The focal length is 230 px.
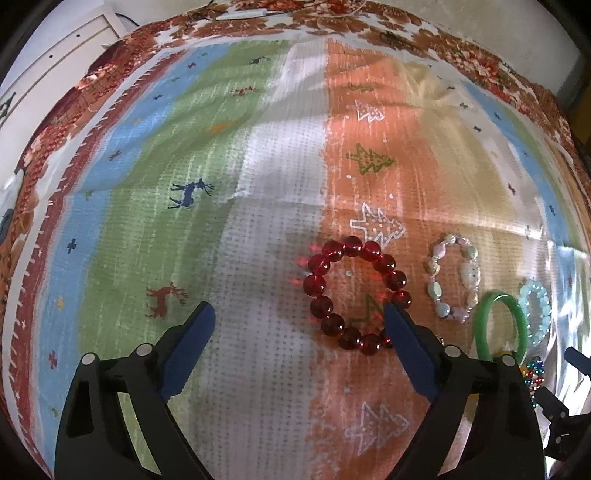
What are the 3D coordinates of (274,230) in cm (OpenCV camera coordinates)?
(-1.6, -0.9, 14.9)

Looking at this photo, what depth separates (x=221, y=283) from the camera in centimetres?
13.2

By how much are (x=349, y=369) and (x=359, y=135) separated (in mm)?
194

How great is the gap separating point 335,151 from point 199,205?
0.391 ft

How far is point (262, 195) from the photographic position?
0.160 metres

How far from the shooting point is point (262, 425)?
0.097m

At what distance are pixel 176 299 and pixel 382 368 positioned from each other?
0.440 ft

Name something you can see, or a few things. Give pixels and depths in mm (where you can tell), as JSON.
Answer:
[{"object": "green bangle", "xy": [499, 325]}, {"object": "light blue bead bracelet", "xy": [536, 309]}, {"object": "red bead bracelet", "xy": [355, 292]}, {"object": "white cabinet", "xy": [48, 85]}, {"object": "striped cloth", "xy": [258, 184], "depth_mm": 163}, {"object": "pale stone bracelet", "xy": [455, 281]}]

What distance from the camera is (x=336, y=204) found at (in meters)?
0.161

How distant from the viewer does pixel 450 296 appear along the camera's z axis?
134 millimetres

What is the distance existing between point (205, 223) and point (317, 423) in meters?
0.147

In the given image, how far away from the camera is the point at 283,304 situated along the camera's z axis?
13.0cm

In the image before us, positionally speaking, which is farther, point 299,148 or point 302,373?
point 299,148

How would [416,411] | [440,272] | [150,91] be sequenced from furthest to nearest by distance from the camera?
[150,91]
[440,272]
[416,411]

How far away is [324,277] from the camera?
13.9 centimetres

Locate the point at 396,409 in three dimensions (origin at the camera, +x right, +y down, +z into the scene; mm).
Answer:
(60, 102, 103)

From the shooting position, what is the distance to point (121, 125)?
203mm

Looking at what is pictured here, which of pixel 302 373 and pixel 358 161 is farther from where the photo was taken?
pixel 358 161
